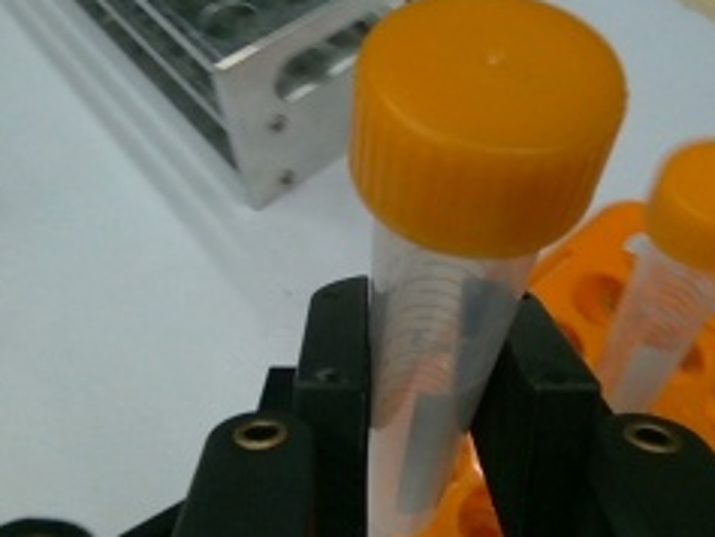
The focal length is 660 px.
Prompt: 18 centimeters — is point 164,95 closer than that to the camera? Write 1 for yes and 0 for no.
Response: 0

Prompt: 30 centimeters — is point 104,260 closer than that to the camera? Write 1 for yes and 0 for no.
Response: 1

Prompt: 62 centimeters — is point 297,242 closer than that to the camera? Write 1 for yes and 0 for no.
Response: 1

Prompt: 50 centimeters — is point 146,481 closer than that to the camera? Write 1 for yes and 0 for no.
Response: 1

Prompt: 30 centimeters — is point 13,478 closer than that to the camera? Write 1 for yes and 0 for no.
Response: 1

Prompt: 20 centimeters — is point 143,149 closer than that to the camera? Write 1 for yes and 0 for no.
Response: 0

